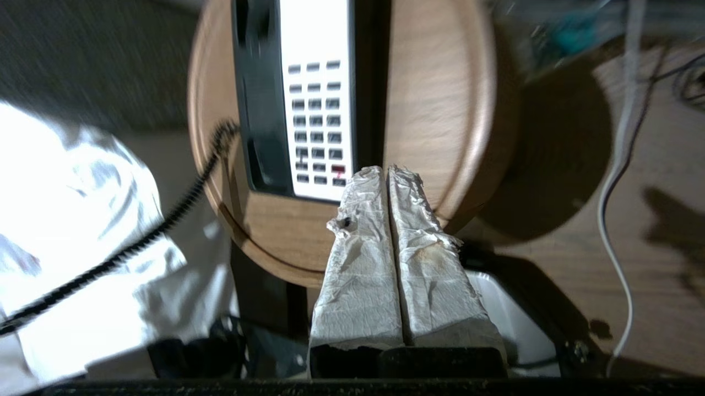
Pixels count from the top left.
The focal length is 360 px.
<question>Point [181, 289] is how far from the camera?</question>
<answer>80.4 centimeters</answer>
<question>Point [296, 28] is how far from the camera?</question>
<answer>29.8 centimeters</answer>
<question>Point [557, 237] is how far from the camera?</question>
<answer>79.2 centimeters</answer>
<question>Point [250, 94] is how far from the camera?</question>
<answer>35.3 centimeters</answer>
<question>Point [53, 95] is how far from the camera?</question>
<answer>57.0 centimeters</answer>
